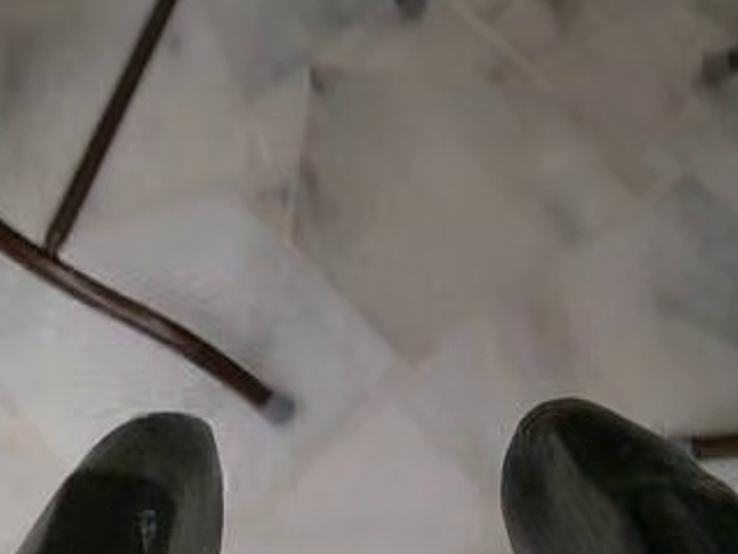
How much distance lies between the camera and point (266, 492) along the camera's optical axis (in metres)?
0.778

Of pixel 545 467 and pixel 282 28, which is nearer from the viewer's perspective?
pixel 545 467

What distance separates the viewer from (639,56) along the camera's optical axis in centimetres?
99.6

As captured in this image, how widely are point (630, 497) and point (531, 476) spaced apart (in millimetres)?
24

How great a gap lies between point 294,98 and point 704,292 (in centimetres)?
43.6

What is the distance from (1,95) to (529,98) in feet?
1.755

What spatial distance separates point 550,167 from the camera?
93.5cm

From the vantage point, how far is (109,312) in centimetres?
73.0

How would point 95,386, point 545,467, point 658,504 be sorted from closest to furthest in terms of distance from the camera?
point 658,504
point 545,467
point 95,386

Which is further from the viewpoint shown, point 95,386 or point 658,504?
point 95,386

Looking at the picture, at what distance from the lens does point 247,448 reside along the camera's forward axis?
0.796 m

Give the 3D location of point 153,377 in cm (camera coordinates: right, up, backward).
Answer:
(-19.3, -9.0, -82.4)

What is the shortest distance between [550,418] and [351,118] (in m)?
0.878

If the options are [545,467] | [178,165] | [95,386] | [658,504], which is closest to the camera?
[658,504]

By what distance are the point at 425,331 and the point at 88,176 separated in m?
0.321

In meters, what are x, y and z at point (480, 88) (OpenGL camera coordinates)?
(0.110, 0.185, -0.976)

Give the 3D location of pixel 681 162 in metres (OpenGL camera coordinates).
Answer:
(0.298, 0.107, -0.940)

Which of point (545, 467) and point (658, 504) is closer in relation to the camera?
point (658, 504)

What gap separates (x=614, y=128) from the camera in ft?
3.137

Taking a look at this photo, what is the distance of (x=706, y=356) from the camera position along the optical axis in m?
0.858

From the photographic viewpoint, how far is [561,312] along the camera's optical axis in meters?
0.869

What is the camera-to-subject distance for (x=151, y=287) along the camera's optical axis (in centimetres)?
86.6

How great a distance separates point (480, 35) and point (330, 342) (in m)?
0.375
